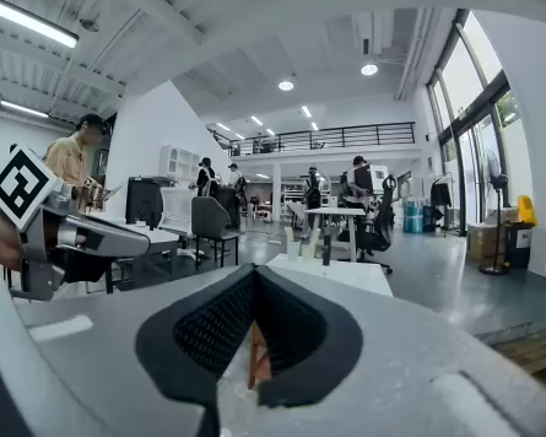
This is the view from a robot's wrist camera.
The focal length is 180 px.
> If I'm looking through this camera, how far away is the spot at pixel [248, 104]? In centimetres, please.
approx. 585.1 centimetres
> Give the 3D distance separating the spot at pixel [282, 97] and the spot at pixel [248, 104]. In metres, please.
approx. 1.293 metres
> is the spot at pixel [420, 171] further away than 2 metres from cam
yes
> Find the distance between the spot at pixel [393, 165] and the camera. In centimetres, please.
approx. 549.4 centimetres
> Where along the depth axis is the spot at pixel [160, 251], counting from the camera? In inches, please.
approx. 49.3 inches
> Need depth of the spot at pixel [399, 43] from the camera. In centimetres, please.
approx. 309.6 centimetres
